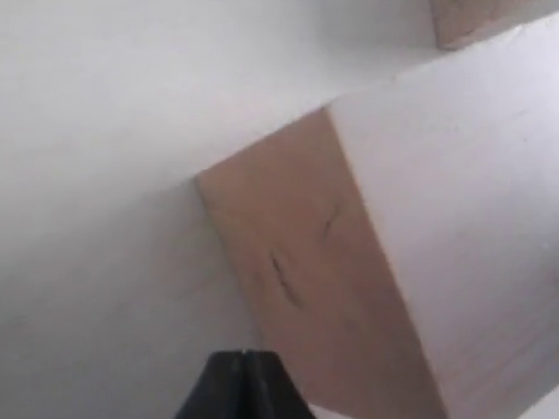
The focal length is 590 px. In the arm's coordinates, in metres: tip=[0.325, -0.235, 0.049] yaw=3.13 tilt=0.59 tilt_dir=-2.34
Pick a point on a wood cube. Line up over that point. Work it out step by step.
Wood cube: at (426, 235)
Spot straight below the gripper: (155, 354)
Offset right in the picture ≈ 0.027 m
Offset up in the picture ≈ 0.032 m
Picture right, in the arm's axes = (cos(yaw), sin(yaw)) = (cos(3.13), sin(3.13)) = (-1.000, 0.012)
Picture up, in the arm's axes = (-sin(yaw), cos(yaw)) = (-0.012, -1.000)
Move = offset right × picture right + offset up × picture up = 0.027 × (-1.000, 0.012) + 0.032 × (-0.012, -1.000) = (-0.027, -0.032) m
New position = tip + move = (0.325, -0.235) + (-0.027, -0.032) = (0.298, -0.267) m
Length of the move = √((-0.027)² + (-0.032)²) = 0.042 m
Lined up to begin with (within 0.02 m)? 0.042 ≥ 0.02, so no
